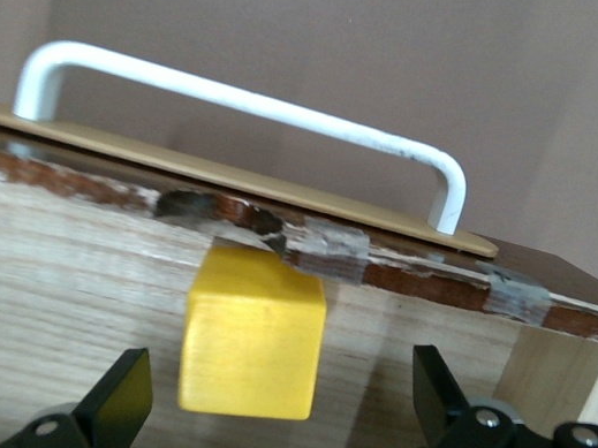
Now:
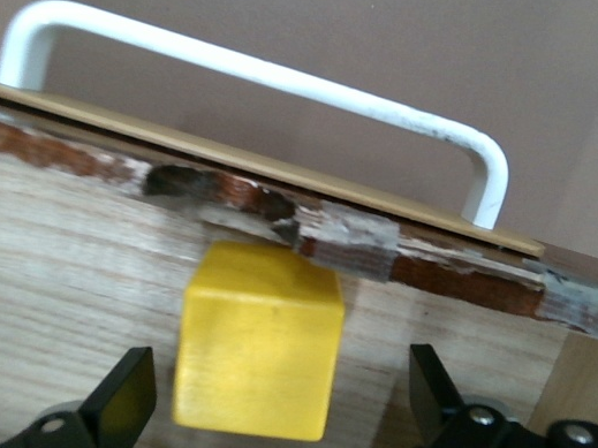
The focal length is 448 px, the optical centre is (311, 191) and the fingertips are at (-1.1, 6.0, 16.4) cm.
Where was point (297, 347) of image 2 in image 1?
[286, 340]
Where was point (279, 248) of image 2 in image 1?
[268, 253]
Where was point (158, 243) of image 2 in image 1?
[159, 250]
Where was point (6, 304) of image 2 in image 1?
[20, 308]
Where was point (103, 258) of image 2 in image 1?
[109, 264]
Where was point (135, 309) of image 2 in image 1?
[139, 309]
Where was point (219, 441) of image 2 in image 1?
[219, 422]
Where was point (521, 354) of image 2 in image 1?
[484, 339]
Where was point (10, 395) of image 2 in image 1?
[26, 389]
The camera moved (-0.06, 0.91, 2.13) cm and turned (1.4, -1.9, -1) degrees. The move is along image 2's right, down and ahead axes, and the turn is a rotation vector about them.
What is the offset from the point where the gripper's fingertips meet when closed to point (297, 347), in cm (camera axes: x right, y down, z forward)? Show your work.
In image 1: (286, 340)
Lens distortion: small
With the camera's turn undone = (286, 340) rotated by (-1.4, 1.9, 1) degrees = (298, 352)
Parallax in y = 352 - 347 = 5 px, too small to triangulate
Depth ≈ 13.5 cm
Right of the camera = (x - centre x) · depth / focal length = (297 - 311) · 13.5 / 448 = -0.4 cm
Down from the camera = (y - centre y) · depth / focal length = (347 - 191) · 13.5 / 448 = 4.7 cm
From the fingertips = (right, down, depth) - fingertips = (-0.4, 4.7, 13.5) - (-1.1, 6.0, 16.4) = (0.7, -1.3, -2.9) cm
Between the fingers? maybe
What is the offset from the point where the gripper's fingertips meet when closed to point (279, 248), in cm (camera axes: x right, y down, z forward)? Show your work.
In image 1: (268, 253)
Lens distortion: small
With the camera's turn undone = (268, 253) rotated by (-1.4, 1.9, 1) degrees = (282, 263)
Parallax in y = 263 - 248 = 15 px
Pixels from centre = 263 - 191 = 72 px
Depth = (focal length · move down - pixels from centre · move ahead) / parallax = (448 · 0.91 - 72 · 2.13) / 15 = (407.68 - 153.36) / 15 = 254.32 / 15 = 17.0 cm
Right of the camera = (x - centre x) · depth / focal length = (279 - 311) · 17.0 / 448 = -1.2 cm
Down from the camera = (y - centre y) · depth / focal length = (248 - 191) · 17.0 / 448 = 2.2 cm
From the fingertips = (right, down, depth) - fingertips = (-1.2, 2.2, 17.0) - (-1.1, 6.0, 16.4) = (-0.1, -3.8, 0.6) cm
Between the fingers? no
